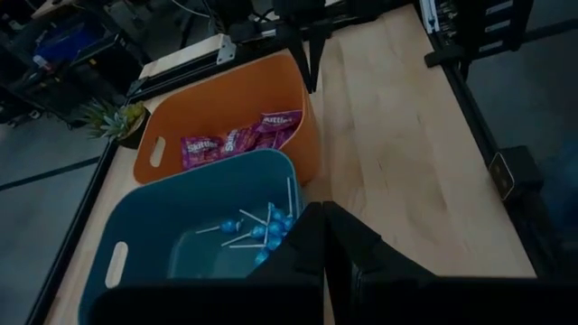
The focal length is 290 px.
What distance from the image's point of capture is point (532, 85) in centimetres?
127.7

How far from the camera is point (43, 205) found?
2281 mm

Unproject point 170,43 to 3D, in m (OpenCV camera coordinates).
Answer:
(-1.222, -1.229, 2.937)

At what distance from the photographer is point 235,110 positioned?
529 mm

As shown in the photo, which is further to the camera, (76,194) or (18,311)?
(76,194)

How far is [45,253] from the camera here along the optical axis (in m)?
1.959

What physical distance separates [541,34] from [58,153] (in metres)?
3.591

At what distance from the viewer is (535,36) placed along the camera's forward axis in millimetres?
1402

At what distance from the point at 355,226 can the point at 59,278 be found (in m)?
0.670

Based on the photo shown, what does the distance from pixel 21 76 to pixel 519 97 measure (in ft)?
13.341

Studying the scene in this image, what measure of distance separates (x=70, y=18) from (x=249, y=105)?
3225 mm

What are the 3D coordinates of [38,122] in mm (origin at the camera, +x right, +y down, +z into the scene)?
(-2793, -474, 3195)

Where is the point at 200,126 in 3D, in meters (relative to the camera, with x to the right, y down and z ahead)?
(-0.170, -0.073, 0.552)

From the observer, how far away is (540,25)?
1423 mm

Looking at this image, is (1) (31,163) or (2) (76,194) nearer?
(2) (76,194)

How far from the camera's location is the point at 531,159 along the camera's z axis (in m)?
0.292

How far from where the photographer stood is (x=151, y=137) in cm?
49.2

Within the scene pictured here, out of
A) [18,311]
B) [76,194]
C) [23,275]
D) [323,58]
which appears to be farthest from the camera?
[76,194]

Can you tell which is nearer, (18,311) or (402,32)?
(402,32)

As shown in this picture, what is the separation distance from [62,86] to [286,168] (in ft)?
9.368

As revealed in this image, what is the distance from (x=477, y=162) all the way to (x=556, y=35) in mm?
1545

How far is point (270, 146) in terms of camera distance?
0.472 meters

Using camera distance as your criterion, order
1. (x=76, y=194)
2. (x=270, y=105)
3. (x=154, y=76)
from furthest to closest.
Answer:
1. (x=76, y=194)
2. (x=154, y=76)
3. (x=270, y=105)
